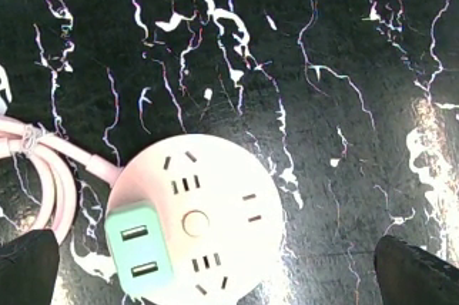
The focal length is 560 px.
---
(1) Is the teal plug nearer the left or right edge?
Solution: Left
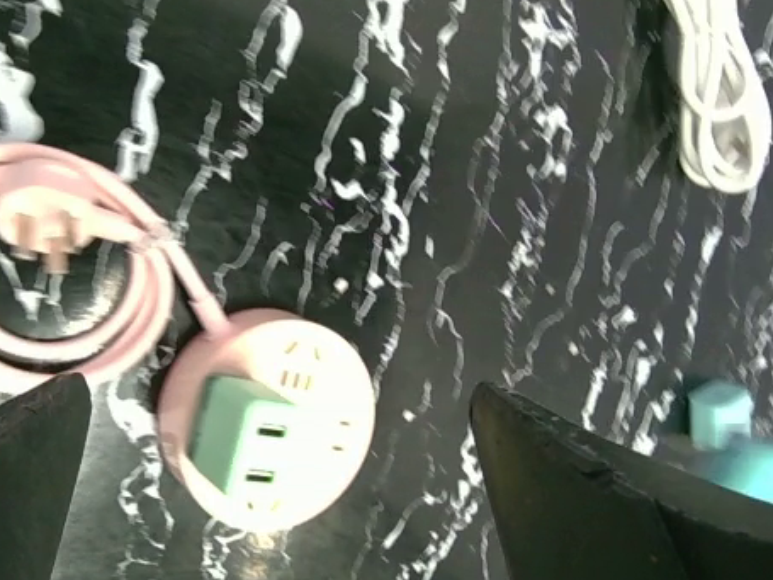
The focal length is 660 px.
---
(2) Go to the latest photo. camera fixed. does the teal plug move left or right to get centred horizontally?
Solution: Right
